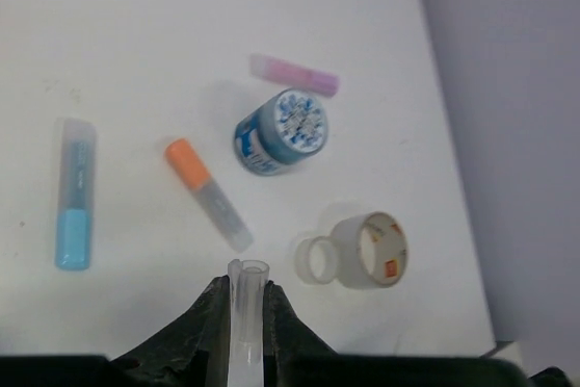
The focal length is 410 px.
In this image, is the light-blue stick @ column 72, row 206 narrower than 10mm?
nope
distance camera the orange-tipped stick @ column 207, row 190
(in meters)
0.370m
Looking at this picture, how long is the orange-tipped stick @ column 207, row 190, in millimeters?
119mm
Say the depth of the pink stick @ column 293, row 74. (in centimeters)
45.5cm
